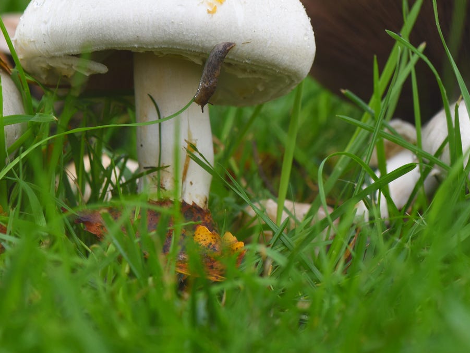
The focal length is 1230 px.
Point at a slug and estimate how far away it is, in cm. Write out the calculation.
Position in the image: (211, 73)
Edges: (198, 105), (224, 42)
Size in pixels = √((224 - 198)² + (105 - 42)²) = 68 px
Actual size ≈ 1.8 cm
Depth = focal length × actual size / size in pixels = 1230 × 1.8 / 68 = 32.6 cm
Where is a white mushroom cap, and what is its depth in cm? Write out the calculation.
Position in the image: (170, 11)
Edges: (33, 0), (307, 20)
Size in pixels = √((307 - 33)² + (20 - 0)²) = 275 px
Actual size ≈ 7.3 cm
Depth = focal length × actual size / size in pixels = 1230 × 7.3 / 275 = 32.7 cm
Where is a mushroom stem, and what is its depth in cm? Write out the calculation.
Position in the image: (171, 132)
Edges: (158, 55), (184, 201)
Size in pixels = √((184 - 158)² + (201 - 55)²) = 148 px
Actual size ≈ 4.3 cm
Depth = focal length × actual size / size in pixels = 1230 × 4.3 / 148 = 35.7 cm
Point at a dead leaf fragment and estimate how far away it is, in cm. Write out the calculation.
Position in the image: (187, 231)
Edges: (81, 213), (242, 255)
Size in pixels = √((242 - 81)² + (255 - 213)²) = 166 px
Actual size ≈ 4.5 cm
Depth = focal length × actual size / size in pixels = 1230 × 4.5 / 166 = 33.3 cm
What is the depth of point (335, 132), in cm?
43.6
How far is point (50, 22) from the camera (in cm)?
32.8
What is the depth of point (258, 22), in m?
0.326
